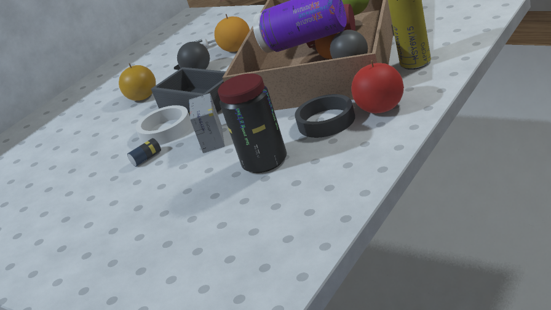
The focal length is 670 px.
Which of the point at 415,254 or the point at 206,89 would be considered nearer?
the point at 206,89

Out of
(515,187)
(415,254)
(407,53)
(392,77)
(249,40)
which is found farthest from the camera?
(515,187)

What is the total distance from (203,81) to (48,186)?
0.347 metres

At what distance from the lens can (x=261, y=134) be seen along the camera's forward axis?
3.112ft

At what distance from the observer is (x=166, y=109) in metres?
1.211

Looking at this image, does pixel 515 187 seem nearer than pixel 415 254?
No

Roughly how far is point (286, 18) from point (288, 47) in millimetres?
58

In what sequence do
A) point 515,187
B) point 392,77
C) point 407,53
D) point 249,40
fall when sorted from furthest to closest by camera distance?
point 515,187
point 249,40
point 407,53
point 392,77

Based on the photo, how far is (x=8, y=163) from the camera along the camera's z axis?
1.250 meters

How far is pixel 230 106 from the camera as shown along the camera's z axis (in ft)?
3.054

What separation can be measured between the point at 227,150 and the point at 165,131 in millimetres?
132

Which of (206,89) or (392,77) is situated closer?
(392,77)

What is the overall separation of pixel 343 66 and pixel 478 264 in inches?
34.71

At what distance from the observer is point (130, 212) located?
0.990 metres

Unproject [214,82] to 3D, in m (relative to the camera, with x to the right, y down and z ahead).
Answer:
(-0.114, -0.137, 1.260)

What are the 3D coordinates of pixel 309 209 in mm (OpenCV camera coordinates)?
(44, 71, 879)

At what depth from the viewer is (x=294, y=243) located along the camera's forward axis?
82.7 cm

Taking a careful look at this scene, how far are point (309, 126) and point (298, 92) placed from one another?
111 millimetres

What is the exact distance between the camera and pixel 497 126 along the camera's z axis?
223.6 cm

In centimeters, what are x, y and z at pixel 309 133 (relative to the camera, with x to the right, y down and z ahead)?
(5.2, -3.4, 103.3)

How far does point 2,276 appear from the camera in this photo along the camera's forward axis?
3.075 ft

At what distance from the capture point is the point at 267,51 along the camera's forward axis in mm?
1218

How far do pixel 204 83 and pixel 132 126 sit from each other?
0.521ft
